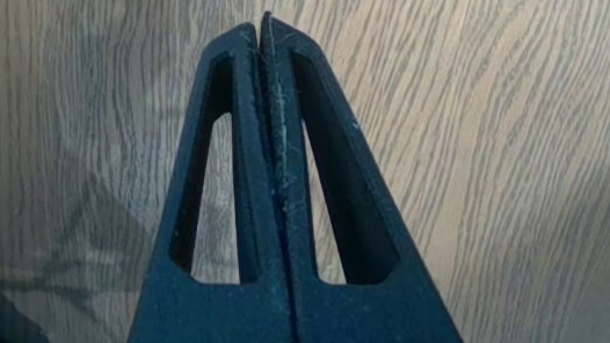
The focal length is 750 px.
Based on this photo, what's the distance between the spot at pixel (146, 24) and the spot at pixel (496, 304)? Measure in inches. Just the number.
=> 12.5
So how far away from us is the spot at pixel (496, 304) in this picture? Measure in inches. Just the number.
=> 22.3
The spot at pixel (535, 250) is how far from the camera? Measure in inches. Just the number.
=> 21.3
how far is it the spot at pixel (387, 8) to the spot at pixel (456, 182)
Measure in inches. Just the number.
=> 5.2
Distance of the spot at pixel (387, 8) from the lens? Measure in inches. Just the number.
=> 17.4
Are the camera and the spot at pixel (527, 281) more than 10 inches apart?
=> Yes.
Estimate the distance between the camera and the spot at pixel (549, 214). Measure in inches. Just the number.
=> 20.7
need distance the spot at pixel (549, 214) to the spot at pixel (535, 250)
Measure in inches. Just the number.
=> 1.2
